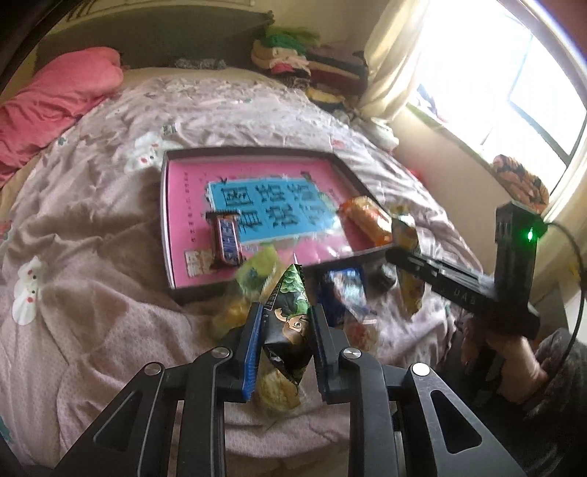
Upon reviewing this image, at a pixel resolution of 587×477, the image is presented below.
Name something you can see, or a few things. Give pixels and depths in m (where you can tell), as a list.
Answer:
- clear candy bag [361, 330]
- blue Oreo packet [345, 290]: 0.224 m

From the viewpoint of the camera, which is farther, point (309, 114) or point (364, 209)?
point (309, 114)

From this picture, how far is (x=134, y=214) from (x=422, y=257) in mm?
305

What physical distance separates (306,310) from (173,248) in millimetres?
169

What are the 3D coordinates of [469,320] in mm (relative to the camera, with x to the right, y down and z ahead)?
(180, 69, 165)

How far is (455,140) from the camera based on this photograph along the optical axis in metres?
1.179

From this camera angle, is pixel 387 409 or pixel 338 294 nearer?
pixel 387 409

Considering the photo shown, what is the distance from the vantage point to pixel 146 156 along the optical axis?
28.5 centimetres

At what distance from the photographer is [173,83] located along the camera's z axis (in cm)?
60.8

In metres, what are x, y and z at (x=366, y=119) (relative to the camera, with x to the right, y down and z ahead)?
(0.565, -0.963, 1.384)

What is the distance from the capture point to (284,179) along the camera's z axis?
1.122ft

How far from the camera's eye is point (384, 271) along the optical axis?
10.54 inches

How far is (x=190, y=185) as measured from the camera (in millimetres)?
276

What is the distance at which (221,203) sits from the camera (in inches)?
10.79

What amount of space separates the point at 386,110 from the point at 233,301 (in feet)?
5.973

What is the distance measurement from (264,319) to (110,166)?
13.19 inches

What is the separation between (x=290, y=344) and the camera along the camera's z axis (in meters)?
0.096
